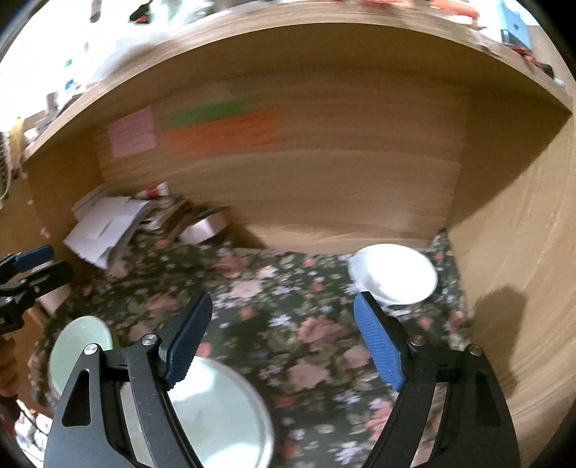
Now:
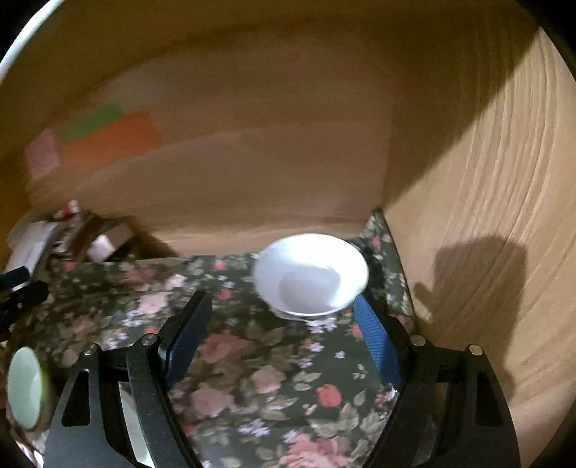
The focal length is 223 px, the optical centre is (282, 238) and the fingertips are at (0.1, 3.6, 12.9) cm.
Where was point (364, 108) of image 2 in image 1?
[443, 148]
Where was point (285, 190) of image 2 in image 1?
[375, 205]
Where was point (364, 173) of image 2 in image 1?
[436, 199]
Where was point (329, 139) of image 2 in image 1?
[415, 169]
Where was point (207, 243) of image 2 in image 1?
[298, 242]
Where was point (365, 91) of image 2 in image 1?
[446, 134]
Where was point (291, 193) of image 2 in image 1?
[379, 208]
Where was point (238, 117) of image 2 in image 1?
[344, 138]
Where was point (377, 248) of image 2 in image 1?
[440, 261]
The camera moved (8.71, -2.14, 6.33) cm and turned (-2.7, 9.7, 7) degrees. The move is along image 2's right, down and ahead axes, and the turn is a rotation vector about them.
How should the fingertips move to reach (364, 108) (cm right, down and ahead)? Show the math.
In image 1: (443, 148)
Lens distortion: too large to triangulate
Depth ≈ 22.9 cm
Right of the camera ≈ 10.3 cm
Down from the camera ≈ -16.2 cm
From the fingertips = (right, down, depth) - fingertips = (10.3, -16.2, 22.9) - (0.1, 3.6, 12.9) = (10.2, -19.8, 10.0) cm
Between the fingers? no
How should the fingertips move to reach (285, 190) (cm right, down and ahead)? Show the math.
In image 1: (375, 205)
Lens distortion: too large to triangulate
Depth ≈ 30.8 cm
Right of the camera = (x - centre x) · depth / focal length = (285 - 282) · 30.8 / 223 = 0.4 cm
Down from the camera = (y - centre y) · depth / focal length = (190 - 238) · 30.8 / 223 = -6.6 cm
From the fingertips = (right, down, depth) - fingertips = (0.4, -6.6, 30.8) - (0.1, 3.6, 12.9) = (0.3, -10.2, 17.9) cm
Between the fingers? no
